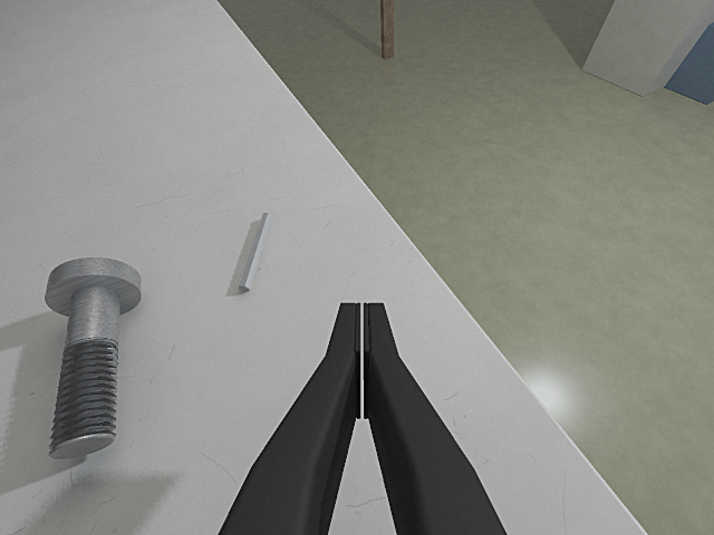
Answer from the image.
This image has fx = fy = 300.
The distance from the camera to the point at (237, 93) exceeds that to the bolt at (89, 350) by 6.9 in.
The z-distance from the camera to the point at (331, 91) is 70.3 in.
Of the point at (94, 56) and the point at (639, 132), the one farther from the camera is the point at (639, 132).
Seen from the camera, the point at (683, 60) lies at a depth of 54.3 in.
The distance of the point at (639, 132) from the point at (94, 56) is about 74.1 in.
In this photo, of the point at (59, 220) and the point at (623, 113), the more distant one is the point at (623, 113).
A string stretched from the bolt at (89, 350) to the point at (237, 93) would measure 11.0 in.
